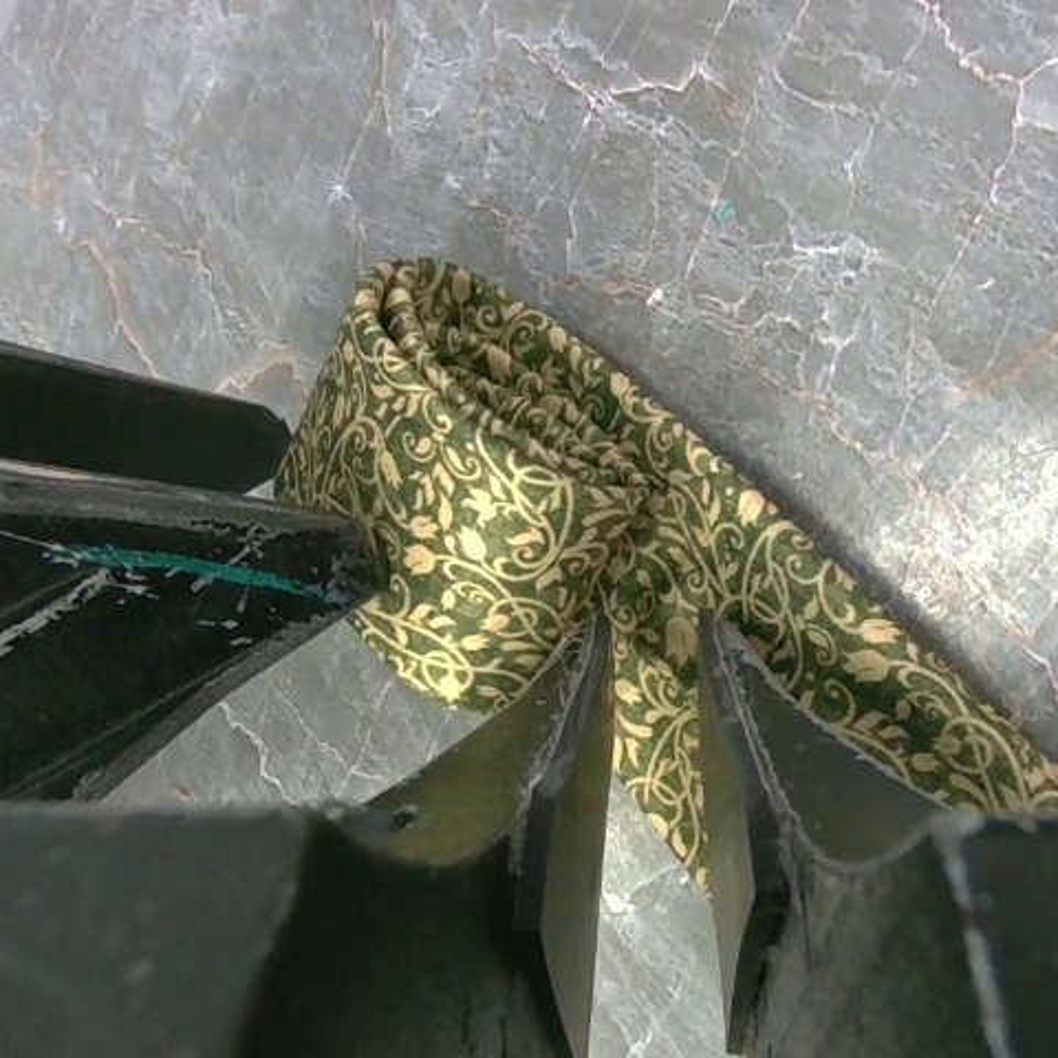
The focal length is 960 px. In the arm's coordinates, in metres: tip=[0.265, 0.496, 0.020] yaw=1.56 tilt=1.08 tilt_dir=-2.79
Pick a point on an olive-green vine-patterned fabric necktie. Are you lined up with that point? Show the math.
Olive-green vine-patterned fabric necktie: pixel (549, 505)
Going straight down, the gripper lands at: (665, 638)
Offset right in the image ≈ -0.006 m
Offset up in the image ≈ 0.020 m
Image right, in the arm's axes = (cos(yaw), sin(yaw)) = (cos(1.56), sin(1.56)) = (0.011, 1.000)
Image up, in the arm's axes = (-sin(yaw), cos(yaw)) = (-1.000, 0.011)
Move = offset right × image right + offset up × image up = -0.006 × (0.011, 1.000) + 0.020 × (-1.000, 0.011) = (-0.020, -0.006) m
New position = tip + move = (0.265, 0.496) + (-0.020, -0.006) = (0.245, 0.490) m
Length of the move = √((-0.020)² + (-0.006)²) = 0.021 m
Lined up (within 0.02 m)? 0.021 ≥ 0.02, so no
